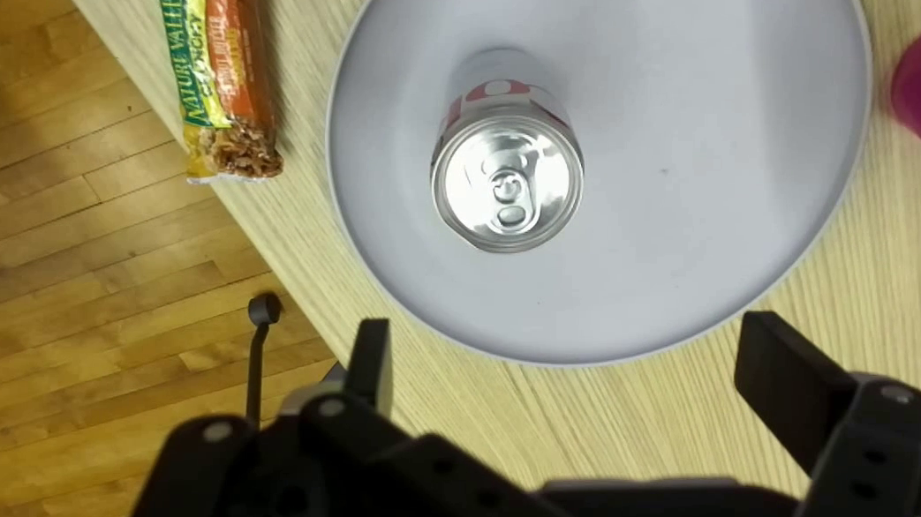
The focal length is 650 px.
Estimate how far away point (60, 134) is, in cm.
115.4
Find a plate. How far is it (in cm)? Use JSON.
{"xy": [712, 186], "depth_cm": 33.9}
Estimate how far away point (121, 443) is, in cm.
156.6
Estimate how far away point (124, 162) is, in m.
1.175
